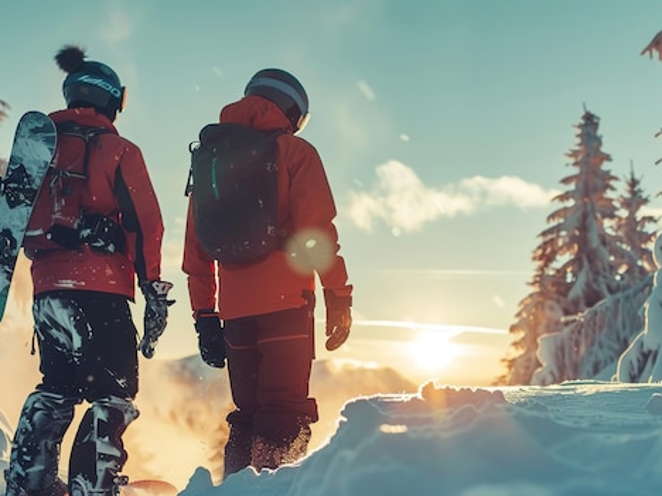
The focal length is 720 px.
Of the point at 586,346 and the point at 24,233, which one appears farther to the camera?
the point at 586,346

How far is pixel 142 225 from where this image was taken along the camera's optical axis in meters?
4.26

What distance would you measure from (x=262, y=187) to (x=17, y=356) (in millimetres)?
13672

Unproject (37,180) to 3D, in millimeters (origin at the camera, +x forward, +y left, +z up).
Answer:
(4242, 1722, 399)

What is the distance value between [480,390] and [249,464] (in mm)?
2152

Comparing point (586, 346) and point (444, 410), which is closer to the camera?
point (444, 410)

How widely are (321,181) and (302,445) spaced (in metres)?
1.56

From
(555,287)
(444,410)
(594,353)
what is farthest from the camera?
(555,287)

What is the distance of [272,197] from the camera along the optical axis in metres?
4.23

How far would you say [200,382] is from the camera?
52.4 feet

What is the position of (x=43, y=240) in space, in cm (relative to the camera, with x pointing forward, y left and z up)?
(424, 169, 4)

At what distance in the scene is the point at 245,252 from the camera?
420 centimetres

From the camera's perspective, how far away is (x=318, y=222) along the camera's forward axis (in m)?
4.27

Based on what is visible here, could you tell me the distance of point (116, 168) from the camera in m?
4.31

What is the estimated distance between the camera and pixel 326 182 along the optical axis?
4.40 meters

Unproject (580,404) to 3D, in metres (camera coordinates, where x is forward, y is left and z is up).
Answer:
(3.13, -1.08, -0.68)

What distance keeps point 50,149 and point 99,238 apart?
2.03 ft

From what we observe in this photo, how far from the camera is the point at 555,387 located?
4560 millimetres

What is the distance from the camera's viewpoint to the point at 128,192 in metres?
4.28

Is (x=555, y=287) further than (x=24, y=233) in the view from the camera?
Yes

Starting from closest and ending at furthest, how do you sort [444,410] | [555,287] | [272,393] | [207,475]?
[444,410]
[207,475]
[272,393]
[555,287]

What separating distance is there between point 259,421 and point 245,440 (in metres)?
0.34

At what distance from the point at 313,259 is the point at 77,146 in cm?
158
